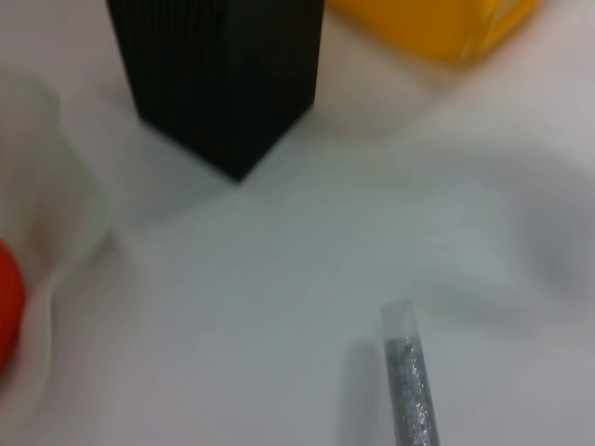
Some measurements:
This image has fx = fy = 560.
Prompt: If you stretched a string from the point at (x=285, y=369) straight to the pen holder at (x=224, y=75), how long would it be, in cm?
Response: 12.8

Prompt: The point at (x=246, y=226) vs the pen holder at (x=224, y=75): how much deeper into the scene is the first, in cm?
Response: 5.0

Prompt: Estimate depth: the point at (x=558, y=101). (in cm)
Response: 33.5

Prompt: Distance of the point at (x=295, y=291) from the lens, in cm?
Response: 26.7

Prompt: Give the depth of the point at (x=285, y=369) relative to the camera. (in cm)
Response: 24.8

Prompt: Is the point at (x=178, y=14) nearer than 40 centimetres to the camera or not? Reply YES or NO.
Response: YES.

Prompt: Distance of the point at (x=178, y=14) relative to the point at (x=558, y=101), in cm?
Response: 22.9

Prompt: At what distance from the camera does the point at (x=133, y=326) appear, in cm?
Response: 25.6

